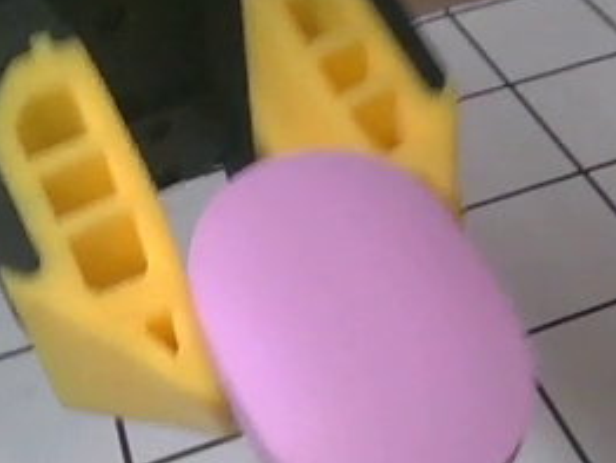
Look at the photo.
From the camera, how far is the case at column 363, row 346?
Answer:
around 121 millimetres
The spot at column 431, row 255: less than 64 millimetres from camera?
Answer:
no
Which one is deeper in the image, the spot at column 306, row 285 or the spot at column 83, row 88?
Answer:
the spot at column 83, row 88
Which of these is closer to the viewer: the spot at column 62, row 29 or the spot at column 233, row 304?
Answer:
the spot at column 233, row 304
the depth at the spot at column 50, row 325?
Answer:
around 137 millimetres
